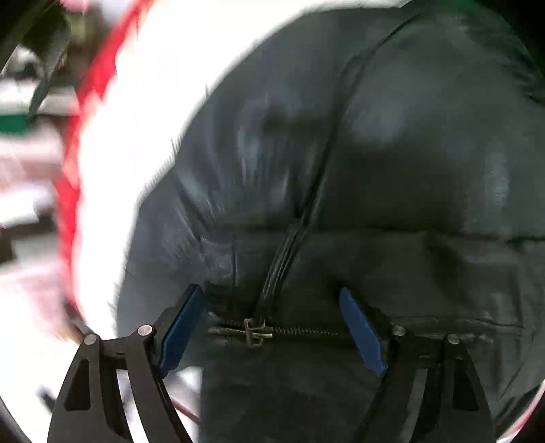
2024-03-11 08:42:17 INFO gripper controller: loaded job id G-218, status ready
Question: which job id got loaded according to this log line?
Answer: job id G-218

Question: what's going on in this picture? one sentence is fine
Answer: a dark, shiny garment with a zipper is laid out over a red and white patterned surface, with two gripper fingers with blue tips reaching in from the bottom.

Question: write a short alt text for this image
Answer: close-up of a dark zippered garment in front of a robot gripper.

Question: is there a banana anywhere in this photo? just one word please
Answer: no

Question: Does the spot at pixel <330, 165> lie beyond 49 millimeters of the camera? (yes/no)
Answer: yes

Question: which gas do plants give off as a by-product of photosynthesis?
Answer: oxygen

